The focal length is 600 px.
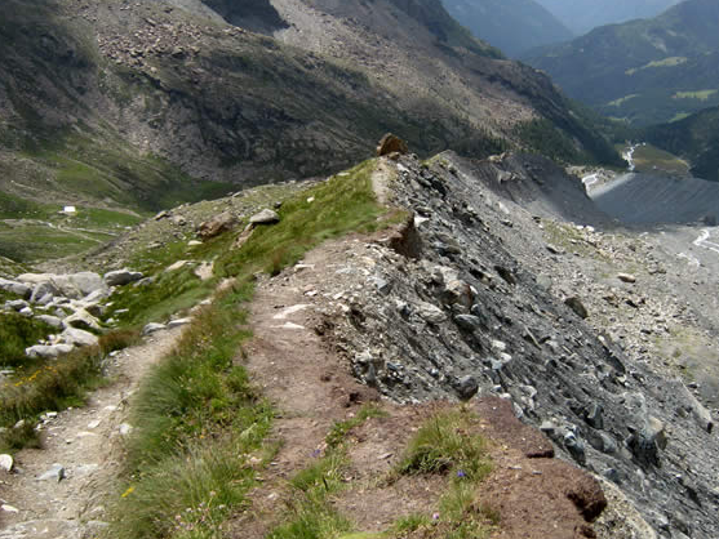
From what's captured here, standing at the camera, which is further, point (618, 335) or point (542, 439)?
point (618, 335)

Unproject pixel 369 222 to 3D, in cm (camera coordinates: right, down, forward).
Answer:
(39, -166, 2096)

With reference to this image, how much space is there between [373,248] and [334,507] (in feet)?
36.3

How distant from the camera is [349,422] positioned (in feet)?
35.1

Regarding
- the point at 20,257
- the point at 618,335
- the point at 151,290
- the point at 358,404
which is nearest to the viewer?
the point at 358,404

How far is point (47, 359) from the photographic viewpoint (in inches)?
771

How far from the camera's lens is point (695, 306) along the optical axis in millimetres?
60872

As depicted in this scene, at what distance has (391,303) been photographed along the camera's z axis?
1605 cm

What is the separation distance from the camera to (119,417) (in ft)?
42.5

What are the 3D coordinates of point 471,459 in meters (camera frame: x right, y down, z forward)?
(1.63, 2.74, 8.67)

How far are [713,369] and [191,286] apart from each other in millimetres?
39316

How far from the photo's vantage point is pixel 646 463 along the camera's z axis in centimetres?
2070

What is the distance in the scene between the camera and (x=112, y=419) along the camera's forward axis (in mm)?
12958

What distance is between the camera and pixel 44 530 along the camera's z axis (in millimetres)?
9698

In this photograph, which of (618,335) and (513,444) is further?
(618,335)

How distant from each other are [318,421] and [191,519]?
2996 millimetres

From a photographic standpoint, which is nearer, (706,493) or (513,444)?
(513,444)

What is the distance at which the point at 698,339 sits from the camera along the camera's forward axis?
4885cm

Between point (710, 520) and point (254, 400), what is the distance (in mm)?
18413

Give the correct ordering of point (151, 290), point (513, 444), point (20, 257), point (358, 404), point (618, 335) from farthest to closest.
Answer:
point (20, 257) > point (618, 335) > point (151, 290) > point (358, 404) > point (513, 444)

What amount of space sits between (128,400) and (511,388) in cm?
1014

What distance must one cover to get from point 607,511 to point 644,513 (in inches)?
260

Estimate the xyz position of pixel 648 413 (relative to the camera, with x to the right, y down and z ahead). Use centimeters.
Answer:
(1322, 657, 2683)
